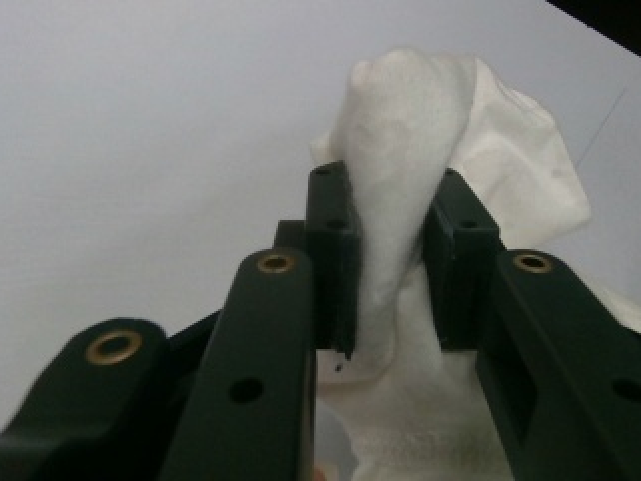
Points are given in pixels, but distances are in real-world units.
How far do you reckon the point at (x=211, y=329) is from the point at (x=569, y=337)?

6 centimetres.

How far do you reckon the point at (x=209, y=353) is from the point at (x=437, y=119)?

7 centimetres.

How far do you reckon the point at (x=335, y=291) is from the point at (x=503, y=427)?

4 centimetres.

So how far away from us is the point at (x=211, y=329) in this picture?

8 centimetres.

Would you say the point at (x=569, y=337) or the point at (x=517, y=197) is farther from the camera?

The point at (x=517, y=197).

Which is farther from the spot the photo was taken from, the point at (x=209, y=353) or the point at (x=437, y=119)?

The point at (x=437, y=119).

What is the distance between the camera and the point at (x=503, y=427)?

7 centimetres.

